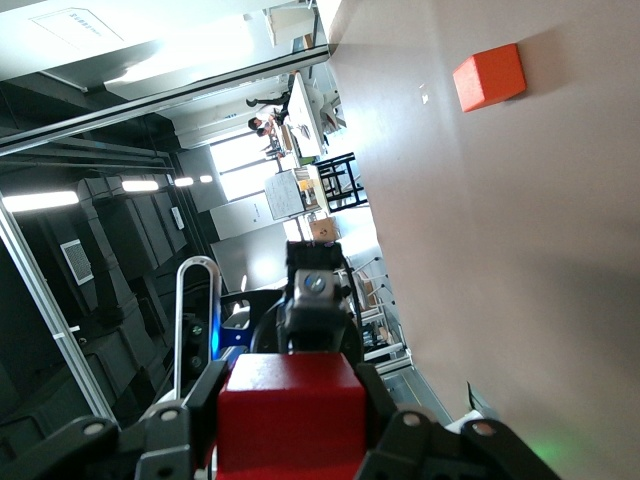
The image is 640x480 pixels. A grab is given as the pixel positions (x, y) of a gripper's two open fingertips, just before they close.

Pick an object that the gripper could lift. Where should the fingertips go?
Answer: [[485, 45], [501, 110]]

